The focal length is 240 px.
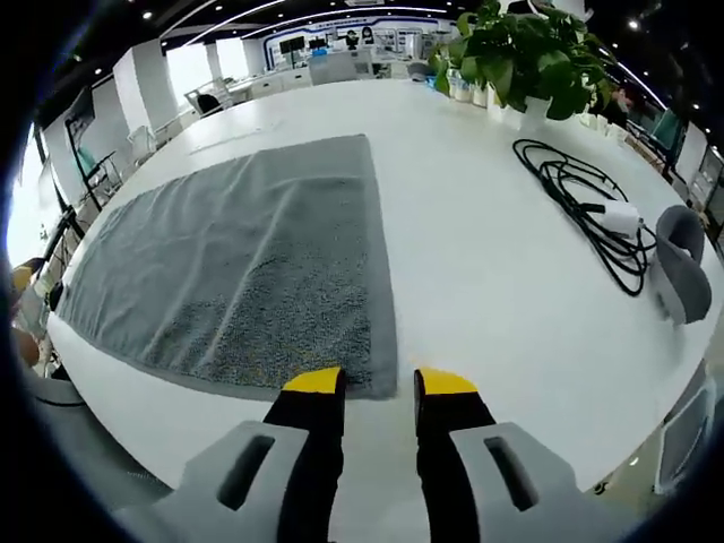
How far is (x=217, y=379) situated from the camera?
0.12 m

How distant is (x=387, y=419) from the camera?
11.0 cm

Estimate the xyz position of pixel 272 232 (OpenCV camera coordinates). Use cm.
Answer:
(-9.3, -3.1, 20.3)

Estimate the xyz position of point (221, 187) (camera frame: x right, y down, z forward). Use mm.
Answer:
(-213, -110, 272)

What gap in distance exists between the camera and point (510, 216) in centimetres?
20.5

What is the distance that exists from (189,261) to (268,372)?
15.1cm

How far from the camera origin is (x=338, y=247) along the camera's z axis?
0.616 ft

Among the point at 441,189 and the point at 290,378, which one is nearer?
the point at 290,378

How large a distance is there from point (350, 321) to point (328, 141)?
0.29 meters

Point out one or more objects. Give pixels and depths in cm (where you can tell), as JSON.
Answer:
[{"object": "towel", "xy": [250, 255], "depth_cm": 18.7}, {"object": "coiled black cable", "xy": [577, 198]}, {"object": "potted plant", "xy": [527, 57]}]

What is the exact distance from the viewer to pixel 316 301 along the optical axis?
0.16 meters

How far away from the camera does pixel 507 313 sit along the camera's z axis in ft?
0.47

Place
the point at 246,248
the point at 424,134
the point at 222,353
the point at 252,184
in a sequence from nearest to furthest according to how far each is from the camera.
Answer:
the point at 222,353
the point at 246,248
the point at 252,184
the point at 424,134

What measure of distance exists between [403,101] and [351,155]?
1.147ft

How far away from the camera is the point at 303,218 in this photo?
0.695ft

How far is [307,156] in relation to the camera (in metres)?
0.30

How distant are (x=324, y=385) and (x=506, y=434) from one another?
0.07 m

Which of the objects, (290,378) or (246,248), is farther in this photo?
(246,248)
